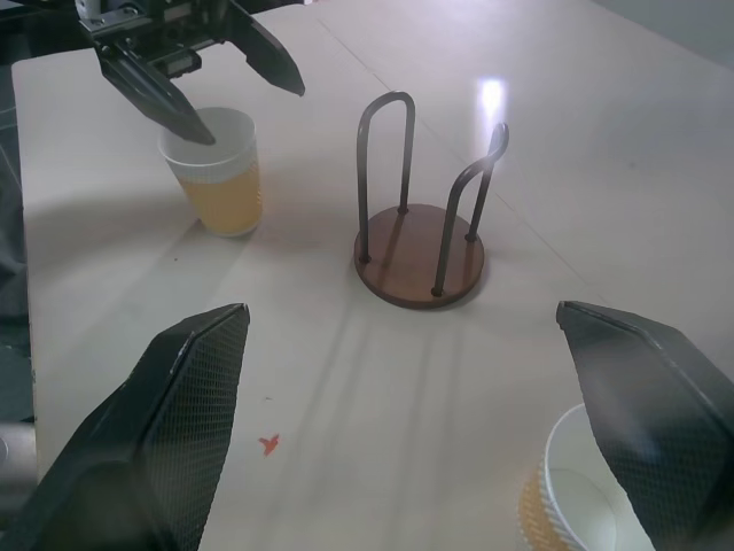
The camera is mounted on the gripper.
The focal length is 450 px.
estimated depth of the spot at pixel x=677, y=379: 2.6 in
camera-to-spot at pixel x=44, y=282 distance: 14.2 in
the spot at pixel x=236, y=171 camera depth: 13.2 in
the spot at pixel x=108, y=270 depth from viewpoint: 14.4 in
the spot at pixel x=579, y=248 camera range: 14.8 in
line length the spot at pixel x=236, y=171 to the spot at pixel x=57, y=225: 7.5 in
viewer distance to the spot at pixel x=420, y=247: 14.6 in
